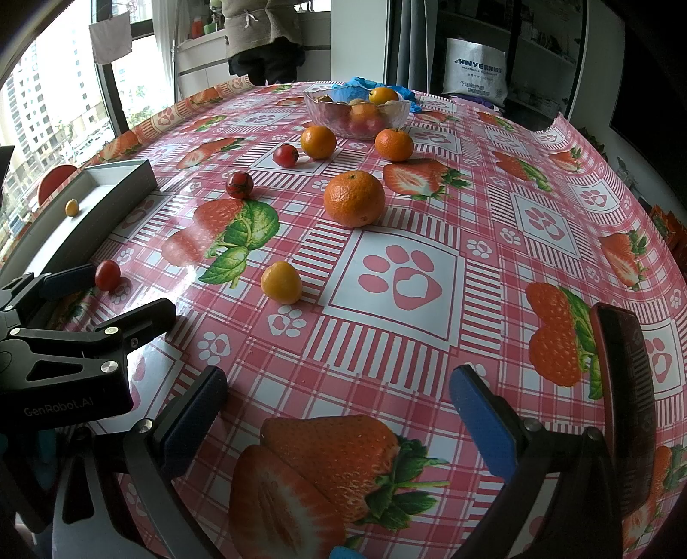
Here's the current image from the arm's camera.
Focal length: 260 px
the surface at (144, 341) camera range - 0.107 m
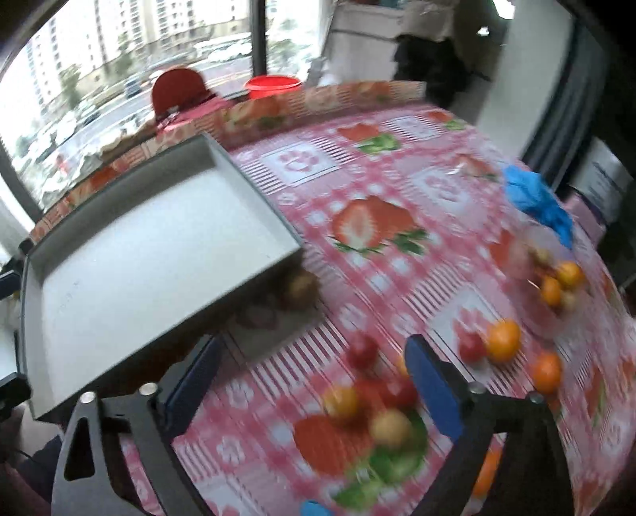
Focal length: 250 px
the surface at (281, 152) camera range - 0.275 m
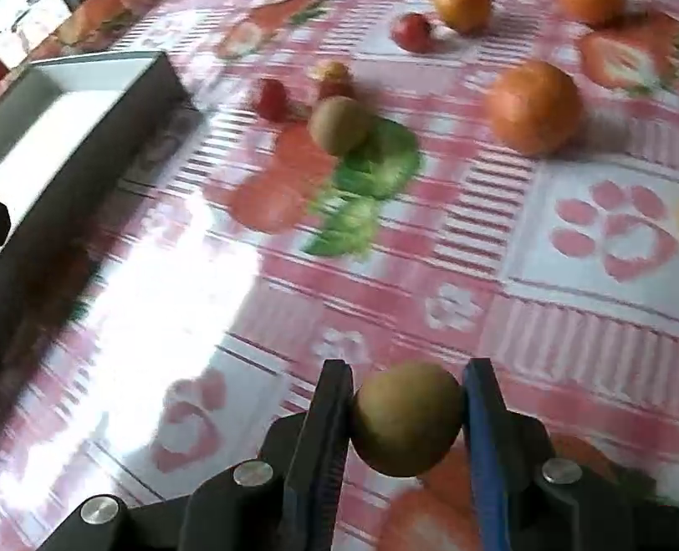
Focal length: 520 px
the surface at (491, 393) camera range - 0.099 m
